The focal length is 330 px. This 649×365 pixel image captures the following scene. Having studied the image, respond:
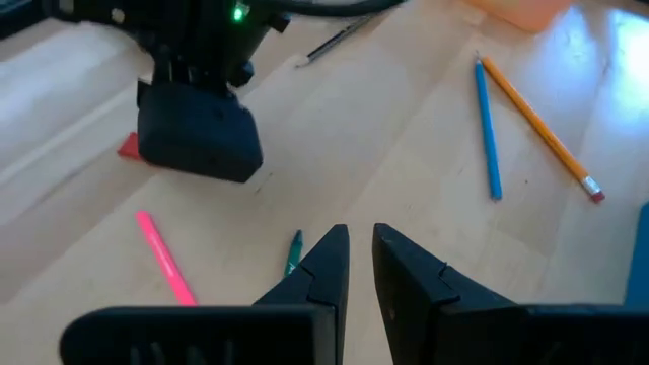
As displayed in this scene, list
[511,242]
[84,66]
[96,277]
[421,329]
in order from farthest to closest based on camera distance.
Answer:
[84,66], [511,242], [96,277], [421,329]

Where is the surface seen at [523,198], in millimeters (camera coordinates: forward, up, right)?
(265, -10, 160)

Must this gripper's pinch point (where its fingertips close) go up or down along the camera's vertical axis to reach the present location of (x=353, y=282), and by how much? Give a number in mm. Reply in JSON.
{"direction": "down", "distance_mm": 46}

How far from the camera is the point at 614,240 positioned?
0.250m

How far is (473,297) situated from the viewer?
6.0 cm

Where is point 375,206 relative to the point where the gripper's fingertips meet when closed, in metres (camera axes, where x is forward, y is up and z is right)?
(0.142, 0.004, 0.027)

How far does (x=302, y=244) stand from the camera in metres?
0.232

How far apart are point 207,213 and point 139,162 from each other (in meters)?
0.074

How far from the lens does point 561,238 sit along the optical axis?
24.8 centimetres

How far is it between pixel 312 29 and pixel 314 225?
0.794ft

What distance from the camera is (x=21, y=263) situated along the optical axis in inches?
8.28

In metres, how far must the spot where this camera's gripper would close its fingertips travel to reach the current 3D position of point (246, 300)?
0.129

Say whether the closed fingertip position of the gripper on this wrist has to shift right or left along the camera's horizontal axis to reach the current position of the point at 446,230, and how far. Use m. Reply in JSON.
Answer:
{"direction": "right", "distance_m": 0.079}

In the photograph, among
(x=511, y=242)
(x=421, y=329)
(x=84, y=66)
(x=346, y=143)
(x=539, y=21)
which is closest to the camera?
(x=421, y=329)

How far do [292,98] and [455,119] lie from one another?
0.154 m

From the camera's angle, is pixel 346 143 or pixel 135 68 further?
pixel 135 68

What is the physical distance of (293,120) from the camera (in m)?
0.292

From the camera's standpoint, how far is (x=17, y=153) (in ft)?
0.826

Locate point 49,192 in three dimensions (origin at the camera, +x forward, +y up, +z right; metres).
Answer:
(0.237, -0.004, -0.203)

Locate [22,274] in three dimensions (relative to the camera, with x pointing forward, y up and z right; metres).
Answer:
(0.207, -0.056, -0.194)

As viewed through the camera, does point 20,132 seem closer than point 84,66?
Yes

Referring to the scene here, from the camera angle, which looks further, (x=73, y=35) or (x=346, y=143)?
(x=73, y=35)

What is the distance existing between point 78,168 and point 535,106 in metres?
0.413

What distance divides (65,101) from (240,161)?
224mm

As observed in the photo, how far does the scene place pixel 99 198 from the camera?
238 millimetres

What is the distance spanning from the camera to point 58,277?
0.208 metres

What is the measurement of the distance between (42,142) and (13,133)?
1.02 inches
